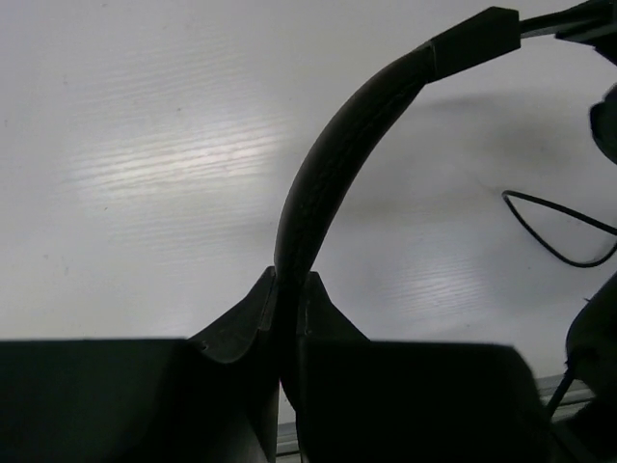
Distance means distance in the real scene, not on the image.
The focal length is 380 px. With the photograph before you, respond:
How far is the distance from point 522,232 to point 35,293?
0.377 m

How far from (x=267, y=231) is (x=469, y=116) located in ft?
0.564

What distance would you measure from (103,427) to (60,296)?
0.309m

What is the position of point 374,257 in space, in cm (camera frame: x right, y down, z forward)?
(5.1, 1.7, 29.3)

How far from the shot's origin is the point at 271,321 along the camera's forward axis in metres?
0.091

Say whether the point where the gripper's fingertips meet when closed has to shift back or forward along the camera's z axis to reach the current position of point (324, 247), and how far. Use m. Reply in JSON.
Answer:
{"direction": "forward", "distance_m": 0.140}

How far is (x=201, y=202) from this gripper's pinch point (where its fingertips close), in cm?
15.2

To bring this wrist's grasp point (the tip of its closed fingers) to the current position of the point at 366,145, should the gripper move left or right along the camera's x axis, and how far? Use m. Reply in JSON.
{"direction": "right", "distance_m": 0.021}

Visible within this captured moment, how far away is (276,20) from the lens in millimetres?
257

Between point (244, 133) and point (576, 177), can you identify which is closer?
point (244, 133)

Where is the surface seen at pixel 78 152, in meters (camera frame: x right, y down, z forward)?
(-0.163, -0.058, 0.265)

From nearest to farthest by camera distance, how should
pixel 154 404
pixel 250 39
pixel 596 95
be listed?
1. pixel 154 404
2. pixel 250 39
3. pixel 596 95

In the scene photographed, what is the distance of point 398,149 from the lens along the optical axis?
0.912ft

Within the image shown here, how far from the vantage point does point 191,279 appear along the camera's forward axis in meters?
0.288

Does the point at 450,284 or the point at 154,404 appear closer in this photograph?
the point at 154,404

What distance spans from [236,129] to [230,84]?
3.1 cm

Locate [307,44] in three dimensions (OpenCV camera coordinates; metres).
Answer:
(-0.001, -0.132, 0.261)

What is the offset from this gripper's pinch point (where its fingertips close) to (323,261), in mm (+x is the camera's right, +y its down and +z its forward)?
(17, 4, 142)

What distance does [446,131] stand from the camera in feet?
0.911

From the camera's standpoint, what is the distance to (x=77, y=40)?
0.251 metres

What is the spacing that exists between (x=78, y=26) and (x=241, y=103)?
117mm

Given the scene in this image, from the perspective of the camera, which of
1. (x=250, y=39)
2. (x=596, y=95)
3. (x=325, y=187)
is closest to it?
(x=325, y=187)

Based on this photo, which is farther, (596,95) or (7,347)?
(596,95)

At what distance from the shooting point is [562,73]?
274 mm

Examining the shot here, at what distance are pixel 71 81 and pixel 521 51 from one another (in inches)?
12.45

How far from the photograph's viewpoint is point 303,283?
0.117 meters

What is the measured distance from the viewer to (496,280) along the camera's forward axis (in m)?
0.302
